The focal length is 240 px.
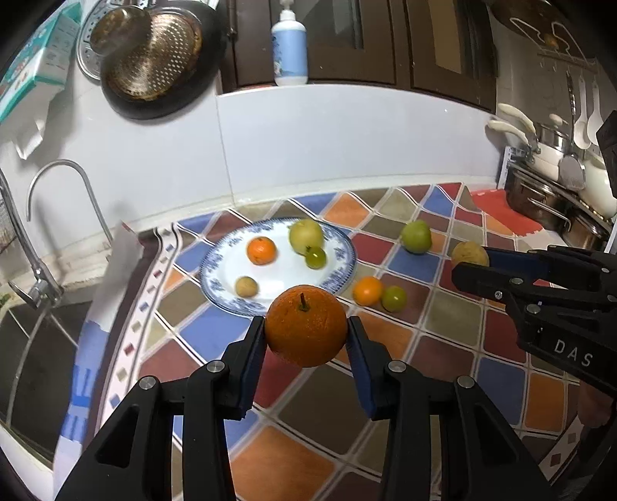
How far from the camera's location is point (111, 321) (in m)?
0.257

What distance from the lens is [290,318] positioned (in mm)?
99

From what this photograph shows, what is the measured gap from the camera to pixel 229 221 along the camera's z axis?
399mm

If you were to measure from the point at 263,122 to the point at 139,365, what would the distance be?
39.5 centimetres

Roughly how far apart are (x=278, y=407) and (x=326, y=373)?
0.053m

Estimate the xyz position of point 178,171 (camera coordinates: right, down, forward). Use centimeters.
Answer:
(-22.5, -16.0, 35.4)

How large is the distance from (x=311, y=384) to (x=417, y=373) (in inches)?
5.69

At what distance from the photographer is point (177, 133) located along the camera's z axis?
0.314 metres

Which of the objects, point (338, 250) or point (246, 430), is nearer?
point (246, 430)

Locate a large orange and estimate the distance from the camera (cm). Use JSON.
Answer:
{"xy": [306, 326], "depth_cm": 9.8}

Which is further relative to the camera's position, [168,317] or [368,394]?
[168,317]

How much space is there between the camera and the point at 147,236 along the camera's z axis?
372 millimetres

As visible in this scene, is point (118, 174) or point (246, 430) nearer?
point (246, 430)

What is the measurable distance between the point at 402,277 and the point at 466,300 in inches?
3.69

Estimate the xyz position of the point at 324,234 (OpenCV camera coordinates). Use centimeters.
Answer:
(2.8, -4.2, 36.5)

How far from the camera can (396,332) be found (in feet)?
0.743

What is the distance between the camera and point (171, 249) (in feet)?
1.276

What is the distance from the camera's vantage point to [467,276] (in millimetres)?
122
